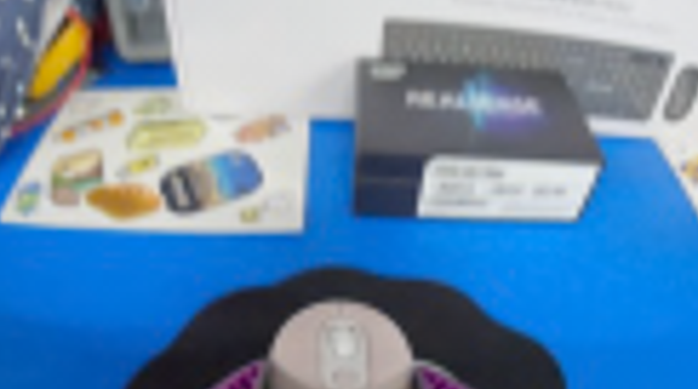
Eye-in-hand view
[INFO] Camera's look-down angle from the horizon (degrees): 45°
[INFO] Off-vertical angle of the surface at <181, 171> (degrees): 88°
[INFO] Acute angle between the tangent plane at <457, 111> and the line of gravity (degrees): 85°
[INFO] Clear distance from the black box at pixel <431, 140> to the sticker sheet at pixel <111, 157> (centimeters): 3 centimetres
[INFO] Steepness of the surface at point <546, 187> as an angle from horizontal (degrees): 90°
